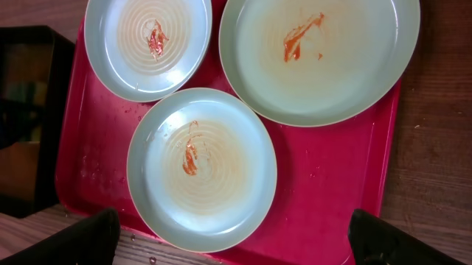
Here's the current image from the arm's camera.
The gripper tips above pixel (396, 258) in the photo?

Yes

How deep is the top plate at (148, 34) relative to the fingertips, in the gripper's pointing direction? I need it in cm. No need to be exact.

26 centimetres

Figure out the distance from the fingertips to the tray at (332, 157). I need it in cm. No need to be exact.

18 centimetres

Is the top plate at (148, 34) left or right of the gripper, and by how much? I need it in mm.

Left 112 millimetres

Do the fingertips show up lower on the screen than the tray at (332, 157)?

Yes

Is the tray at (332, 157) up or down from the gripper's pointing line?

Down

